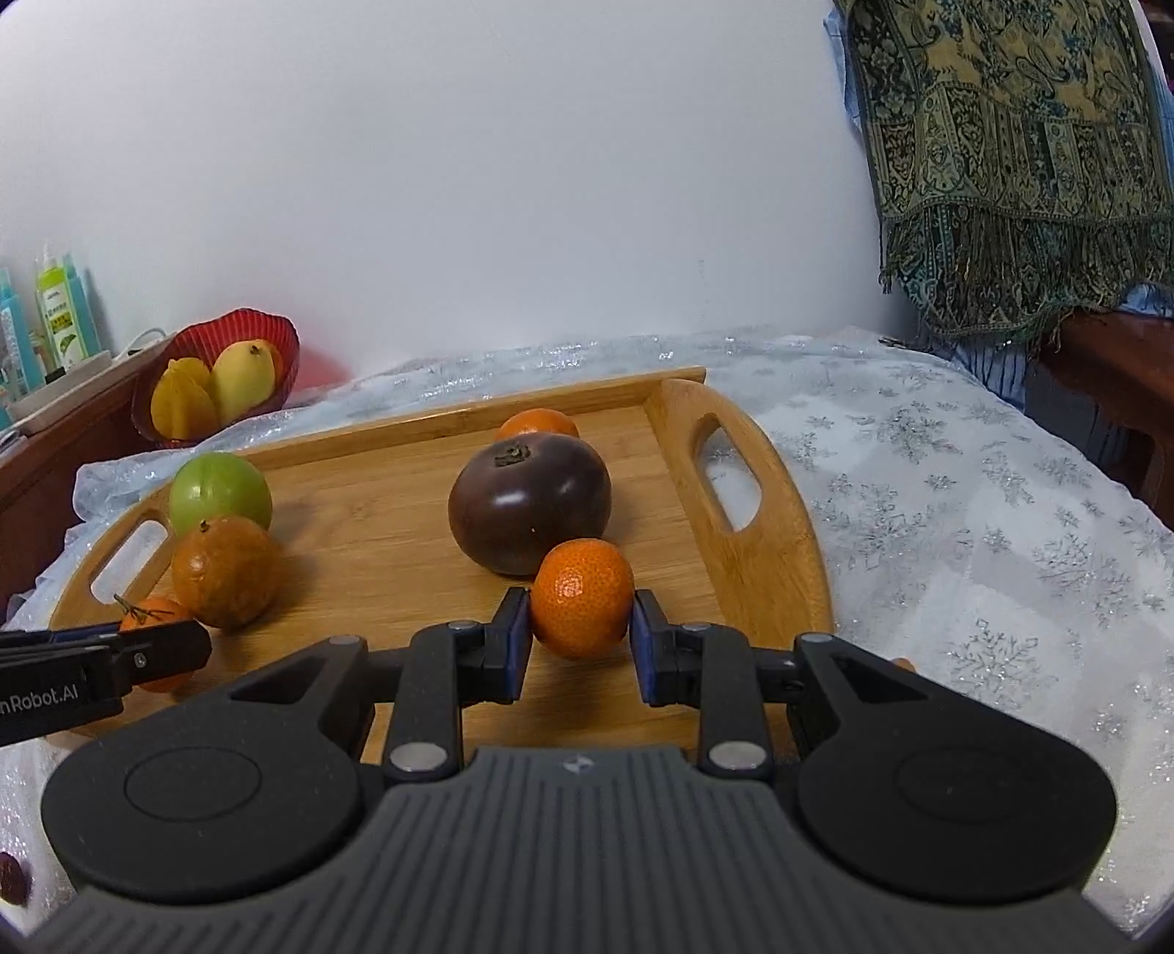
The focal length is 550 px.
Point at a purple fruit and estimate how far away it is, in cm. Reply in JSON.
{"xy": [530, 500], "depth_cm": 19.7}
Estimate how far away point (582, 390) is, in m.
0.344
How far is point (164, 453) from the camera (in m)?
0.400
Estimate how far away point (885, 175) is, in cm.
50.0
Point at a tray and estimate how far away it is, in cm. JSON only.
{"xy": [764, 529], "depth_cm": 18.7}
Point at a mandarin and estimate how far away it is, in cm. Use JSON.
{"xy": [582, 596], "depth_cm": 13.2}
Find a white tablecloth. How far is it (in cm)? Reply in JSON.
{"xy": [991, 529], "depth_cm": 20.4}
